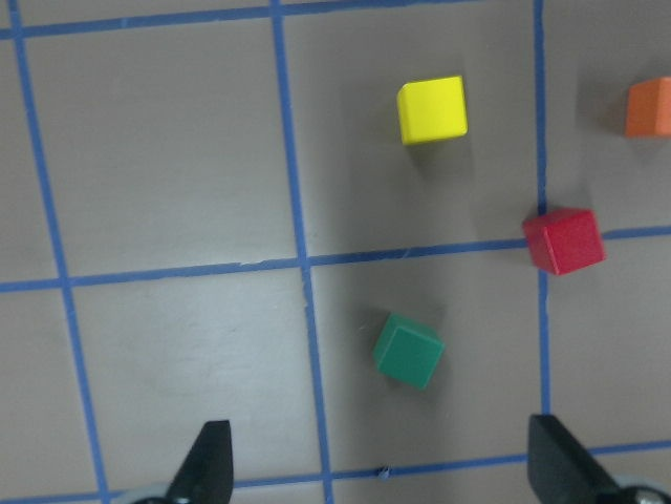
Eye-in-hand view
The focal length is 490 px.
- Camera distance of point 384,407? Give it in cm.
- 51.4 cm
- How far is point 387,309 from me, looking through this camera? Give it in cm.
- 49.7 cm
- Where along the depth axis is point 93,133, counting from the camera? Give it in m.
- 0.462 m
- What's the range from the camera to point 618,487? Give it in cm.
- 11.0 cm
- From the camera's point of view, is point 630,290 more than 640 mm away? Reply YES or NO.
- NO
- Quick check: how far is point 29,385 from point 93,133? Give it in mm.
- 267 mm
